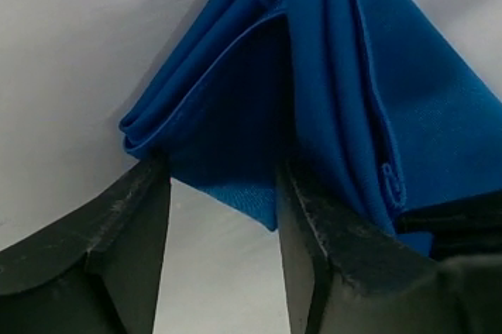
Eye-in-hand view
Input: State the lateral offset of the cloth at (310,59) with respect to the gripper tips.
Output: Something like 2.2 cm right.
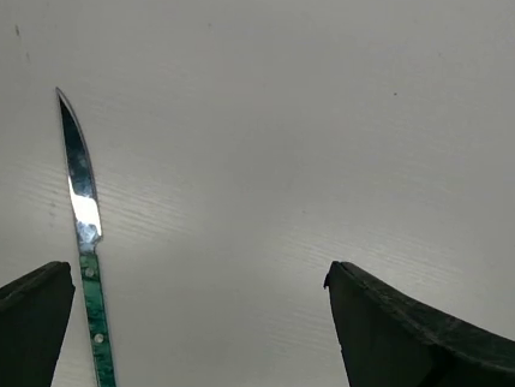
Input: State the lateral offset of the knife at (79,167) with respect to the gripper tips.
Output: Something like 9.2 cm left.
